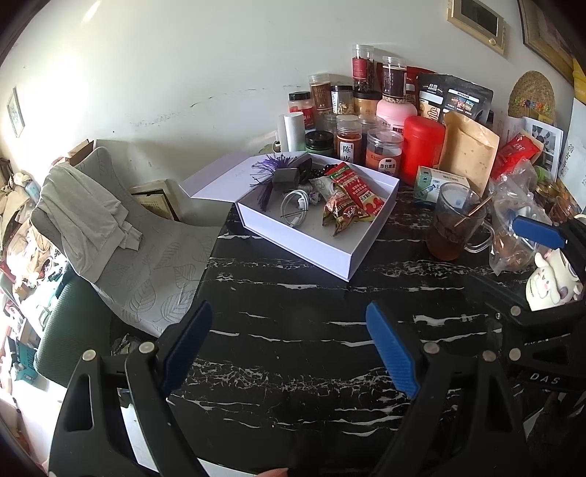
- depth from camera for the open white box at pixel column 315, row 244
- Depth: 319mm.
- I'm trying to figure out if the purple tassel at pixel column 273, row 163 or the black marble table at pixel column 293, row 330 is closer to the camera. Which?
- The black marble table sits closer.
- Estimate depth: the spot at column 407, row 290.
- 300mm.
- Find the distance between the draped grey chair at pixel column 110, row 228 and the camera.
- Its depth is about 648mm.
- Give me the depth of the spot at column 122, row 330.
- Looks like 719mm.
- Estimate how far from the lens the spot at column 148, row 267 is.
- Roughly 726mm from the viewpoint.
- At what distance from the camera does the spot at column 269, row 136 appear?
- 674mm, roughly.
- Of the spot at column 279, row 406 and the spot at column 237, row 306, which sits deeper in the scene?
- The more distant is the spot at column 237, row 306.
